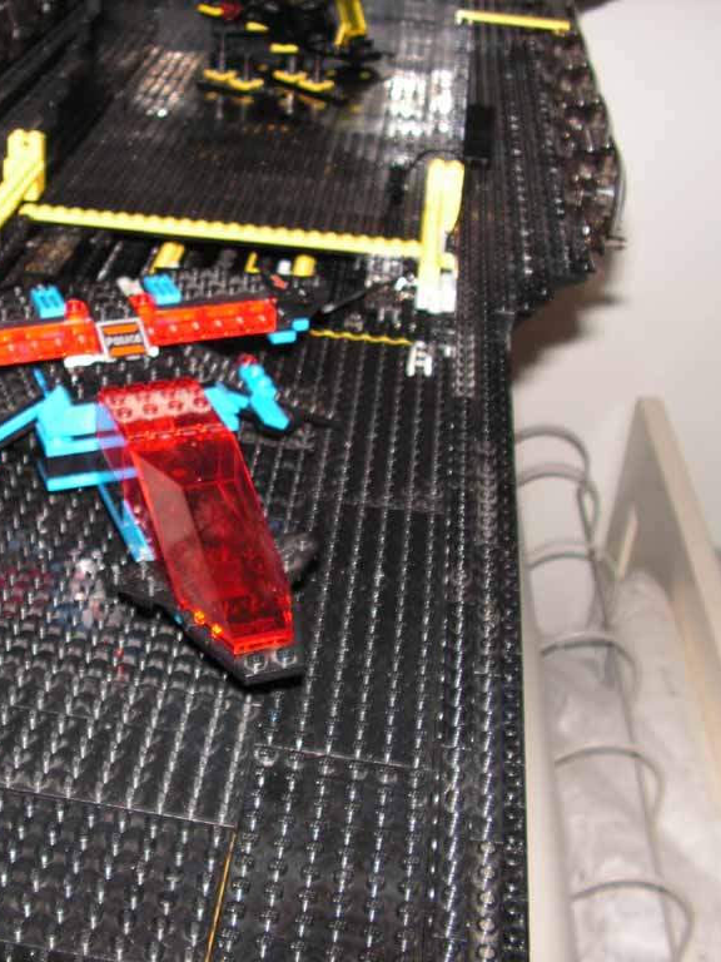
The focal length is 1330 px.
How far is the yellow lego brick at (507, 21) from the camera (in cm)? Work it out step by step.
Endpoints: (455, 14), (573, 27)
Physical span ≈ 8.6 cm
Span in the image = √((573 − 455)² + (27 − 14)²) = 119 px
Distance = focal length × physical span ÷ span in the image = 1330 × 8.6 ÷ 119 = 96.1 cm
